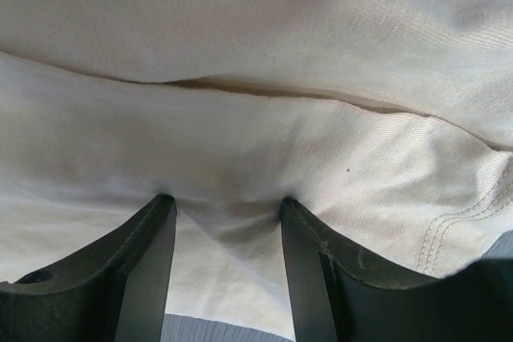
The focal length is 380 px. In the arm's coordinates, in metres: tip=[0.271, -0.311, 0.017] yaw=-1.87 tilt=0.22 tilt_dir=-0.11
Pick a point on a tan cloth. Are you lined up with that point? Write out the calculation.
Tan cloth: at (362, 60)
Spot straight below the gripper: (227, 204)
Error right in the picture ~ 0.039 m
Error up in the picture ~ 0.063 m
Picture right, in the arm's axes = (cos(yaw), sin(yaw)) = (cos(-1.87), sin(-1.87)) = (-0.295, -0.956)
Picture up, in the arm's axes = (-sin(yaw), cos(yaw)) = (0.956, -0.295)
Move = error right * picture right + error up * picture up = 0.039 * (-0.295, -0.956) + 0.063 * (0.956, -0.295) = (0.049, -0.056) m
Goal = tip + move = (0.271, -0.311) + (0.049, -0.056) = (0.320, -0.367) m
Length of the move = sqrt(0.049**2 + (-0.056)**2) = 0.074 m
Lined up (within 0.02 m)? 0.074 >= 0.02, so no
